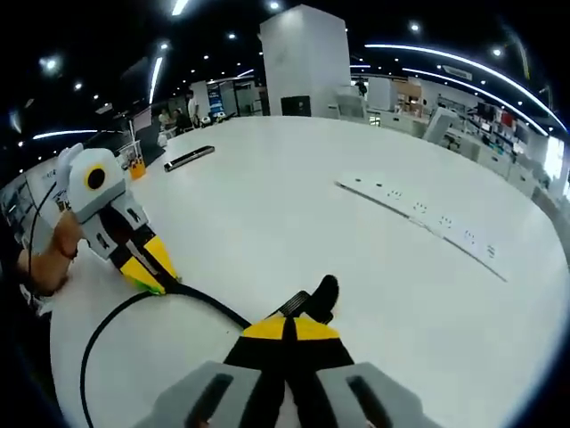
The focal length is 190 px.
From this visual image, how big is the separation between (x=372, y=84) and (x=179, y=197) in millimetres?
2255

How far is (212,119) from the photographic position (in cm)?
127.6

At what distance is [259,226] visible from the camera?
0.214 metres

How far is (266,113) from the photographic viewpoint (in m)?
3.124

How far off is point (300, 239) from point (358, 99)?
2277 mm

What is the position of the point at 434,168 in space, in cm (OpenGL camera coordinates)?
(33.7, 13.5, -31.7)

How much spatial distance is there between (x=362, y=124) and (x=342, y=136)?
32.0 cm

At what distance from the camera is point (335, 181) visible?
0.924 feet

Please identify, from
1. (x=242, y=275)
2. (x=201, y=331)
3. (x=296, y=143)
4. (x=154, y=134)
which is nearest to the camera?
(x=201, y=331)

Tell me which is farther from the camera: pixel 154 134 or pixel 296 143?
pixel 154 134

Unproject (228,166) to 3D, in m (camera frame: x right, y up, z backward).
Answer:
(-0.131, 0.138, -0.389)

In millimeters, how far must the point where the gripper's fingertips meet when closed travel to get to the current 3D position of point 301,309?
6

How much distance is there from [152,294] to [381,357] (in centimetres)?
20.7

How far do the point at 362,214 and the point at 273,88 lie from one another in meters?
3.172

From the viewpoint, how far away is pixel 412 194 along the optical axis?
237 millimetres

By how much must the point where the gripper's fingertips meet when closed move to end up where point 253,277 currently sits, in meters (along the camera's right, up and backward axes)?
(-0.041, 0.012, -0.032)

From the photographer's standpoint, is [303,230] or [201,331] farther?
[303,230]

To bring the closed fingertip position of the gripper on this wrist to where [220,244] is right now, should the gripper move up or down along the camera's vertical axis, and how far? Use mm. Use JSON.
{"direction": "up", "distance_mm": 37}

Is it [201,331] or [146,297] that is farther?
[146,297]

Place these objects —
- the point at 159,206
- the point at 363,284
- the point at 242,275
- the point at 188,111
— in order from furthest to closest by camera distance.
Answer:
the point at 188,111
the point at 159,206
the point at 242,275
the point at 363,284

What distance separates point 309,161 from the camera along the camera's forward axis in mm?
354

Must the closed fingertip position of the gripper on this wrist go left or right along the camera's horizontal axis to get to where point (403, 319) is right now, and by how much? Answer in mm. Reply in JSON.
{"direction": "right", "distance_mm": 78}

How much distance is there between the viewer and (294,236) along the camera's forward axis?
19.6 cm

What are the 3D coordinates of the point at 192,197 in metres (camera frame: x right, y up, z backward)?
(-0.163, 0.053, -0.293)

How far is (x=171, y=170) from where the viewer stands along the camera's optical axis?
0.449 m

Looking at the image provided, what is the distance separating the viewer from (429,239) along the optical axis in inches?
6.66

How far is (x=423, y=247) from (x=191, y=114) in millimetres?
6124
